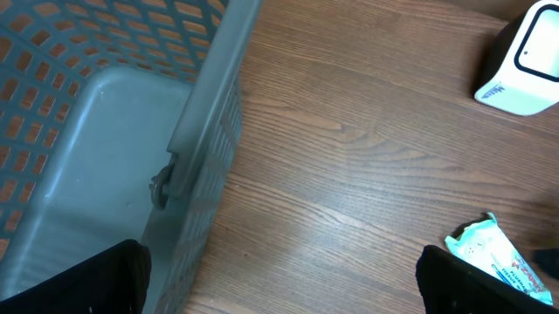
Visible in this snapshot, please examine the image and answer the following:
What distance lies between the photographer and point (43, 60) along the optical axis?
0.312 meters

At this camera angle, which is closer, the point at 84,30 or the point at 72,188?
the point at 84,30

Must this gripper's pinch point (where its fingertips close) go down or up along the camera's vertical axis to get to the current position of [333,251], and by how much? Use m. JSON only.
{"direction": "down", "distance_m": 0.093}

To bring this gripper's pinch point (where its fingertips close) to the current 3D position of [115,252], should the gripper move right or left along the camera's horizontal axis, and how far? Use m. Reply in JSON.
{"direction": "left", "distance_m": 0.047}

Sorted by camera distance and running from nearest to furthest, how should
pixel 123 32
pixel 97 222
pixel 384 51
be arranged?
pixel 123 32, pixel 97 222, pixel 384 51

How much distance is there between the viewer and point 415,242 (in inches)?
15.23

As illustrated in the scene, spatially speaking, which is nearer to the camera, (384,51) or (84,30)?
(84,30)

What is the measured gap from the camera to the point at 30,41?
290mm

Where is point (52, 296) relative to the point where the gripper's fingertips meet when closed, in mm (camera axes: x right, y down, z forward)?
(-48, -4, -35)

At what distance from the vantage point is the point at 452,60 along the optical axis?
1.418 ft

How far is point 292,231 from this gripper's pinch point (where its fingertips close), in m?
0.303

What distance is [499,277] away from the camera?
14.19 inches

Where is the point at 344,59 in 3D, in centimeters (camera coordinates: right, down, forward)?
(9.8, -15.1, 43.4)

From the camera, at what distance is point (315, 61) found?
1.422 ft

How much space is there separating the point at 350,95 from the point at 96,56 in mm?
354

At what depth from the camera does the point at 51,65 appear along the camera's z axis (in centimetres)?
32.5

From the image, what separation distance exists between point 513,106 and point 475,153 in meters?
0.083

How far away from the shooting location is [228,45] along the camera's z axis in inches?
6.41

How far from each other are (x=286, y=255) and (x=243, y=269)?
0.061 m

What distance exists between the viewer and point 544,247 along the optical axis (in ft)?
1.261

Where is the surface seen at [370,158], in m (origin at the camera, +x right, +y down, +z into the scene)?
(0.129, 0.000, 0.407)

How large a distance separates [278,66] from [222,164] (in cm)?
19.3

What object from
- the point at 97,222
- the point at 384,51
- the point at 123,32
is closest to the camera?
the point at 123,32

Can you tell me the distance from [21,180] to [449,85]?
589 mm

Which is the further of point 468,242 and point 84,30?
point 468,242

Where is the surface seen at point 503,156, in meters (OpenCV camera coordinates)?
(0.323, -0.002, 0.406)

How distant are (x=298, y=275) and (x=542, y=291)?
311 mm
